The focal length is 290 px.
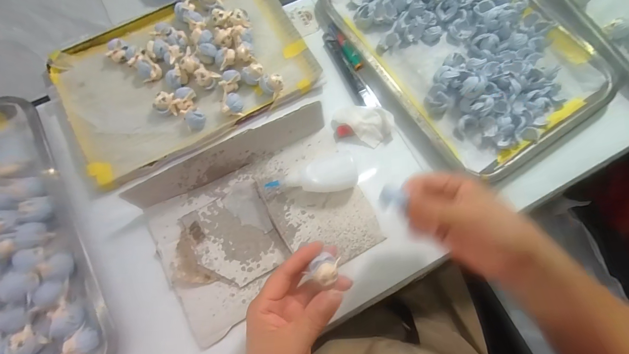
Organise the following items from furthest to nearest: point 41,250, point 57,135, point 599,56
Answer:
point 599,56
point 57,135
point 41,250

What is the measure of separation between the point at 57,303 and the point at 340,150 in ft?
1.13

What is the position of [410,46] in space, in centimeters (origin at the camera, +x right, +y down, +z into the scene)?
(13.3, -18.0, 39.6)

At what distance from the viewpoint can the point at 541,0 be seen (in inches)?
16.02

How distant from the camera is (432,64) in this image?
0.39 meters

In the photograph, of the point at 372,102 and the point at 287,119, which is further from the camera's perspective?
the point at 372,102

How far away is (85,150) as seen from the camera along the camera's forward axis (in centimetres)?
34.6

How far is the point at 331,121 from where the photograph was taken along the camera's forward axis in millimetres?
373

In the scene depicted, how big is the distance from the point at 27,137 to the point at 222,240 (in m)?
0.26

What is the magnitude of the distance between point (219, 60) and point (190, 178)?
15.8 centimetres

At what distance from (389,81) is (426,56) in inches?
2.98

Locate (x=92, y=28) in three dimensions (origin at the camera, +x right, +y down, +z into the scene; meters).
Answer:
(-0.319, -0.214, 0.411)

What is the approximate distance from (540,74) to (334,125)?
0.904 ft

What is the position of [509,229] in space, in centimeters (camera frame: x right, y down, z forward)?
(15.1, 4.1, 22.1)

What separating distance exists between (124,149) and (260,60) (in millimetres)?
206

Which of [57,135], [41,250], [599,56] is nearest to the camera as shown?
[41,250]

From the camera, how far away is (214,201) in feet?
1.10

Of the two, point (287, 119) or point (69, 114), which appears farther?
point (69, 114)

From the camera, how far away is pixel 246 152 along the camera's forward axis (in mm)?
331

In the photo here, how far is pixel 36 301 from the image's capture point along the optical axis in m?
0.28

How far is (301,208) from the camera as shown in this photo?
0.34m

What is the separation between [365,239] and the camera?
328 mm

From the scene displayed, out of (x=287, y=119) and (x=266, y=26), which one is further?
(x=266, y=26)
